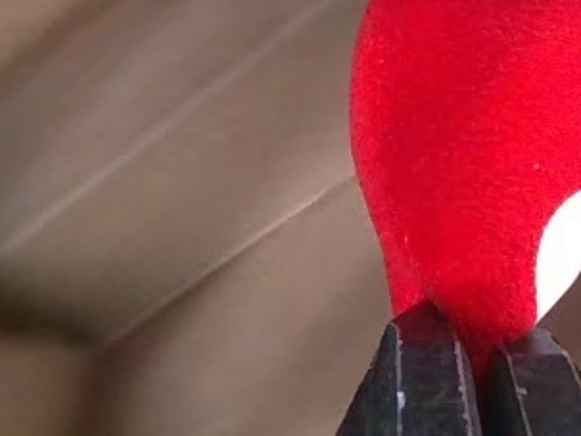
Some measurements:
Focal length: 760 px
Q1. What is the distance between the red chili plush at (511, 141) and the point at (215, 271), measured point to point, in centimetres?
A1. It's about 18.9 centimetres.

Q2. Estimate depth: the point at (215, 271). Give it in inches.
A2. 10.5 inches or so.

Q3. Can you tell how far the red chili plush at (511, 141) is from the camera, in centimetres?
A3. Close to 8.6 centimetres.

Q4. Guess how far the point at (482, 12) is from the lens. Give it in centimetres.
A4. It's roughly 8.9 centimetres from the lens.

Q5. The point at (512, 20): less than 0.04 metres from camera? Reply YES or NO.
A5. NO.

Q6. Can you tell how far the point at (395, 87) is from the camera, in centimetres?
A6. 9.2 centimetres or so.

